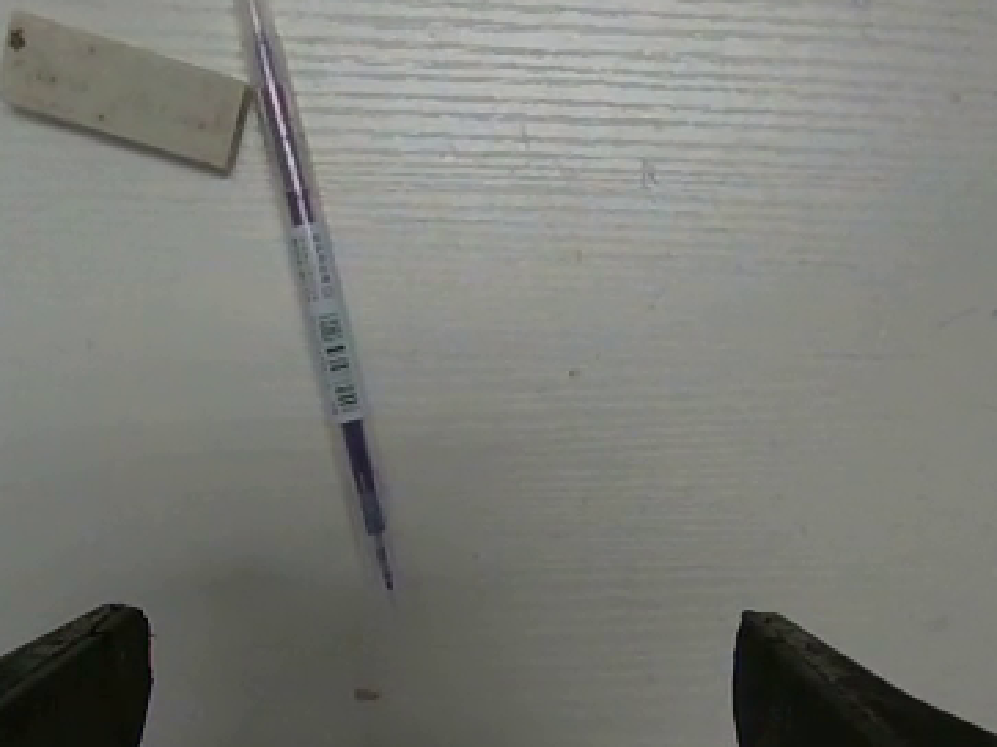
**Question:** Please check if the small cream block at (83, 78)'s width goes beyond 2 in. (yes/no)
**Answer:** no

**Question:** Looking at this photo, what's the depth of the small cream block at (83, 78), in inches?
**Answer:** about 9.6 in

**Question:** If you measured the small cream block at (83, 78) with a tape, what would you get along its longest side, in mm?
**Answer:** about 55 mm

